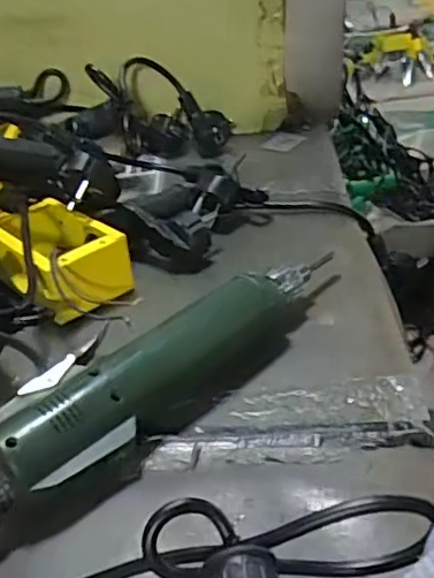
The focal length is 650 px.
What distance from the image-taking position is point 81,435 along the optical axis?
0.968 ft

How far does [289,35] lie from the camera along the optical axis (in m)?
0.618

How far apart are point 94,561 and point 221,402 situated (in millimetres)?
112

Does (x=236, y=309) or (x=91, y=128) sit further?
(x=91, y=128)

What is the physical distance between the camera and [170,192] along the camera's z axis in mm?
501

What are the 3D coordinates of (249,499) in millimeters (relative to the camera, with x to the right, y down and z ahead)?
(15, 98, 298)

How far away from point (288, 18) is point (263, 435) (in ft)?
1.409

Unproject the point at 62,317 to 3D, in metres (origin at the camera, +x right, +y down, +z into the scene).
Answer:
(-0.100, 0.018, 0.414)

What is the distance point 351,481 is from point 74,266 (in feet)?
0.702

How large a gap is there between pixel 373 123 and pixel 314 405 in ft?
4.907

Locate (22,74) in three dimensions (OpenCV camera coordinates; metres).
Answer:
(-0.190, -0.209, 0.633)

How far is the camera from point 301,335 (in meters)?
0.394

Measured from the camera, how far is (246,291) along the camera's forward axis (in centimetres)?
37.4

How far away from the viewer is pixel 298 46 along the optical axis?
625 millimetres

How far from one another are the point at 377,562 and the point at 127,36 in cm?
51.3

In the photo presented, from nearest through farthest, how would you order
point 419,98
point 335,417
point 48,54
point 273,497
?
point 273,497 → point 335,417 → point 48,54 → point 419,98

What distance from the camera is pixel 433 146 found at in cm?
190.3

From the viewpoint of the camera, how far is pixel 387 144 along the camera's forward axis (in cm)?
172.3

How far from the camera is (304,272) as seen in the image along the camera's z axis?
1.339 feet

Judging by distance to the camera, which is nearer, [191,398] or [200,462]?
[200,462]

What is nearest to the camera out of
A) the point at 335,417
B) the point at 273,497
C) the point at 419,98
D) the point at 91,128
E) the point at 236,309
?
the point at 273,497

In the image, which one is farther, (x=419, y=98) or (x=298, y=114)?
(x=419, y=98)

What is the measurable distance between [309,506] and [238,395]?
79mm
